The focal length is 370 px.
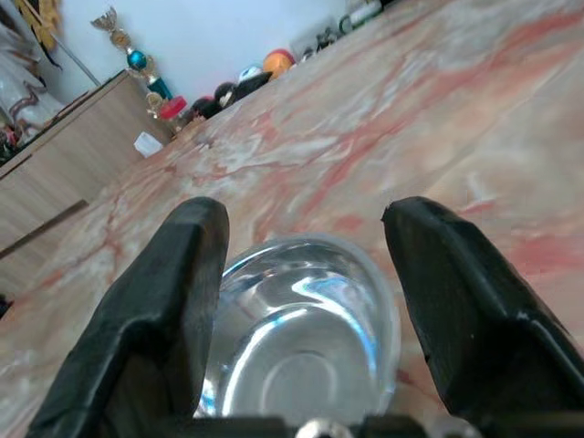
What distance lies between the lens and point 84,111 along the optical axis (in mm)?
905

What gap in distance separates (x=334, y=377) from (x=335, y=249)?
2.28 inches

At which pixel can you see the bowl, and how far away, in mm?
(301, 348), 187 mm

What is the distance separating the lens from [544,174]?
19.9 centimetres

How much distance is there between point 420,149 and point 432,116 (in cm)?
4.3

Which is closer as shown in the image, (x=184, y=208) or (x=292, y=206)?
(x=184, y=208)

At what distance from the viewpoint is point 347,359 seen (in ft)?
0.557

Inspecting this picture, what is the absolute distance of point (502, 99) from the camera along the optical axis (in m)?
0.267

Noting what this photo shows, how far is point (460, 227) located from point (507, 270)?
12mm

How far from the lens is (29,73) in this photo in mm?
1170

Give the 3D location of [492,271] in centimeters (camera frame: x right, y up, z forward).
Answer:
(3.4, -1.0, 6.2)

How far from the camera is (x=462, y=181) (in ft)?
0.764

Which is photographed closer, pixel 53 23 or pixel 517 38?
pixel 517 38

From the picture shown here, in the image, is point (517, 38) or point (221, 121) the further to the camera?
point (221, 121)

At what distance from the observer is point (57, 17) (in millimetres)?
1136

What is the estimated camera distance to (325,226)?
281 millimetres

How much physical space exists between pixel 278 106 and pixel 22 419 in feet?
1.553

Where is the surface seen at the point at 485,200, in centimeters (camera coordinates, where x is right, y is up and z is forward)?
(11.1, 0.8, 21.1)
